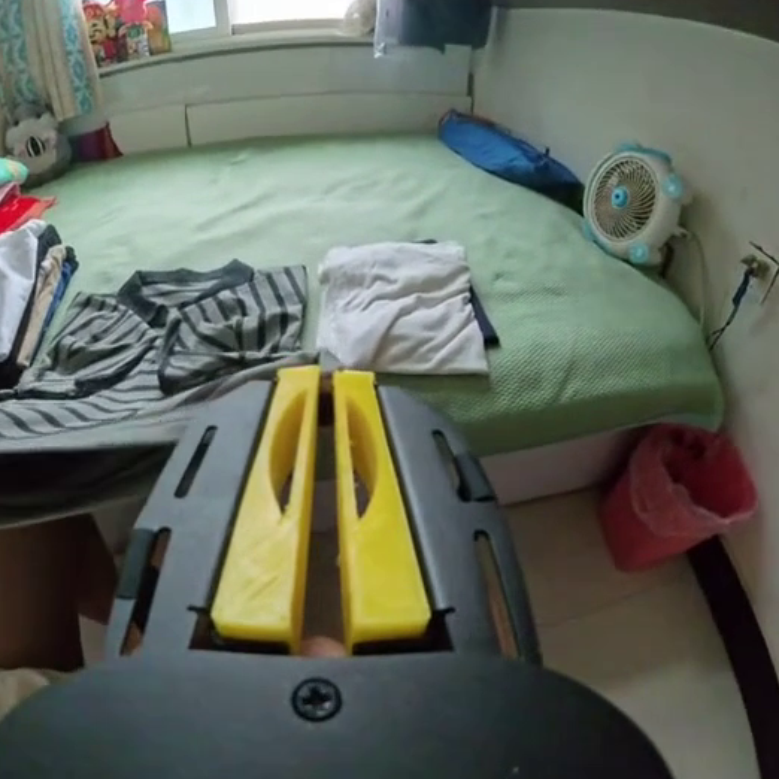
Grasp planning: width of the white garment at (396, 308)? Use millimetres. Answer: Approximately 259mm
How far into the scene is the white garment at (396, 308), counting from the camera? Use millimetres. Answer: Approximately 659mm
